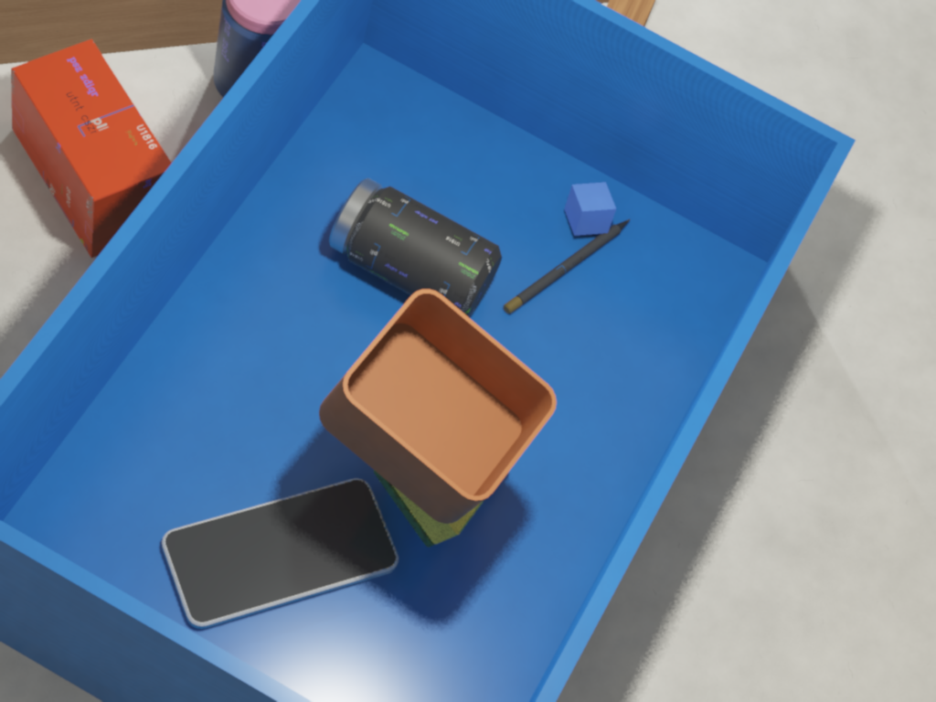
1. Looking at this photo, what's the depth of the bin at [438, 408] (m)? No need to be exact. Reply in plain English.
The camera sees the bin at [438, 408] at a depth of 1.4 meters.
2. Is the separation between the block at [590, 208] and the camera under 0.7 meters? Write 1 for yes and 0 for no.
0
3. Tell me the distance from the camera to the point at [594, 558]. Use m. No need to be exact. Reply in plain English.
The camera sees the point at [594, 558] at a depth of 1.5 meters.
4. From the camera, how far is the phone at [279, 552] (m)? No need to be exact. Reply in plain English.
Measured from the camera, the phone at [279, 552] is 1.4 meters away.
5. Distance of the pen at [563, 268] from the lens (m)? No need to be exact. Reply in plain English.
Relative to the camera, the pen at [563, 268] sits at a depth of 1.6 meters.
6. depth check: the point at [68, 658] beyond the point at [833, 485]? Write 1 for yes and 0 for no.
0
7. distance from camera to the point at [781, 388] (m)? No need to be exact. Reply in plain English.
The camera is separated from the point at [781, 388] by 1.6 meters.
8. how far away is the point at [47, 65] from the camera in this shot
Use m. No need to be exact. Reply in plain English.
The camera's distance to the point at [47, 65] comes out to 1.5 meters.
